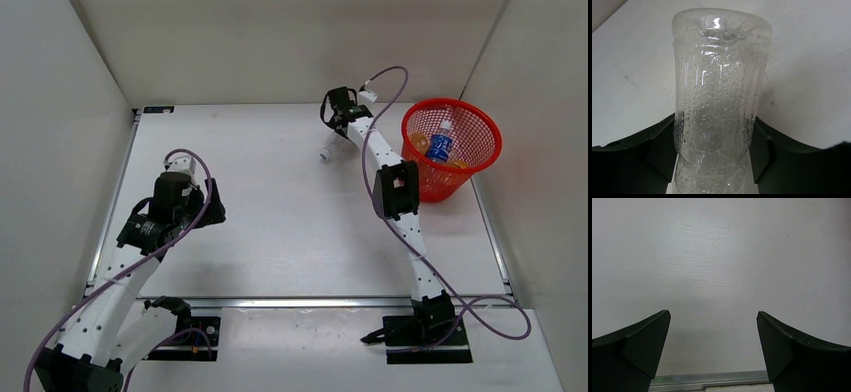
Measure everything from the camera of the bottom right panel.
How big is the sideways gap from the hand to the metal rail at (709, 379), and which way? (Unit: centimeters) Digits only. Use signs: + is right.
-1.3
